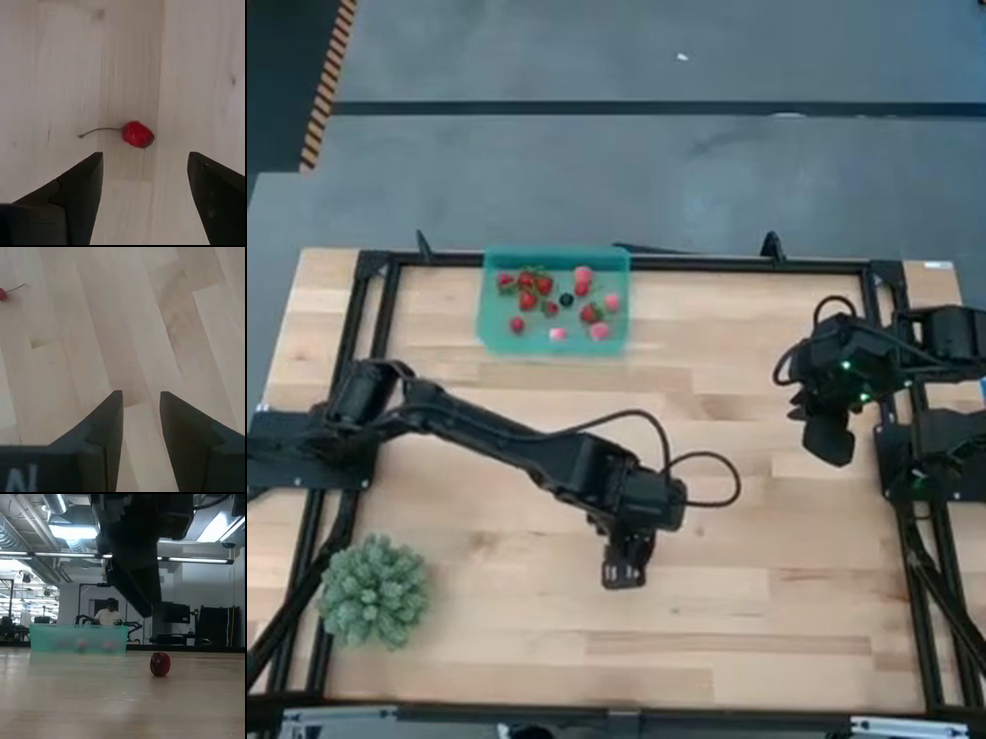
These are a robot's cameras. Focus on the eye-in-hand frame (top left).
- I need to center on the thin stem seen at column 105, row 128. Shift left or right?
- Left
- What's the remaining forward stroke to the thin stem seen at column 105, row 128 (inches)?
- Roughly 2.6 in
